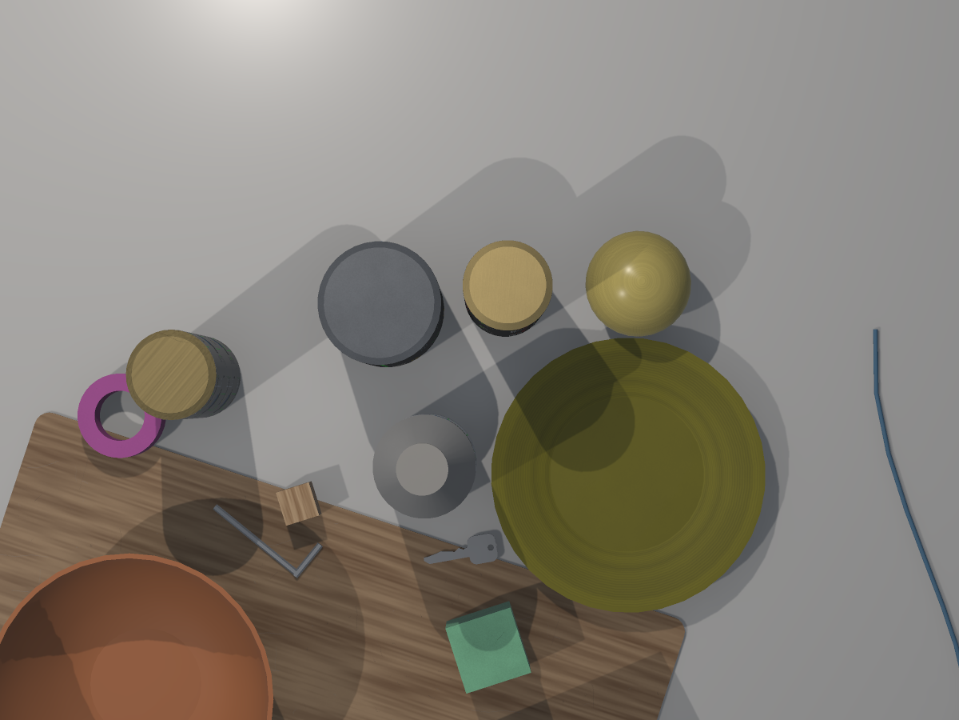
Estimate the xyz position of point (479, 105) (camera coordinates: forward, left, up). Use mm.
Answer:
(1371, 0, 165)

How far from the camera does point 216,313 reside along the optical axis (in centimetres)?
136.8

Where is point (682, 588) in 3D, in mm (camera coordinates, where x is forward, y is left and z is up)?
(1347, -130, -146)

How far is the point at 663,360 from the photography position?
1351 mm

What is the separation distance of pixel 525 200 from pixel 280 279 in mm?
167

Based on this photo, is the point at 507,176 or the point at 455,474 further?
the point at 507,176

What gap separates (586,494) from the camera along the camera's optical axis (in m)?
1.360

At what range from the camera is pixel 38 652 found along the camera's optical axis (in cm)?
133.6

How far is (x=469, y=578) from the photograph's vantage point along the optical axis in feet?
4.472

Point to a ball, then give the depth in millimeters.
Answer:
[638,283], 1302 millimeters

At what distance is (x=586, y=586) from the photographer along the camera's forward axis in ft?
4.424

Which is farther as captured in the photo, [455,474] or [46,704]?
[46,704]

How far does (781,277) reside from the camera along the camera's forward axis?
1368mm

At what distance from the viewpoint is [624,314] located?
51.59 inches

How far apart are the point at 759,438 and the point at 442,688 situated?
0.852 ft

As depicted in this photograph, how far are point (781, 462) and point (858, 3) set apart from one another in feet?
0.991

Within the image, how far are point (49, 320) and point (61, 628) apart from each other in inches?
7.81
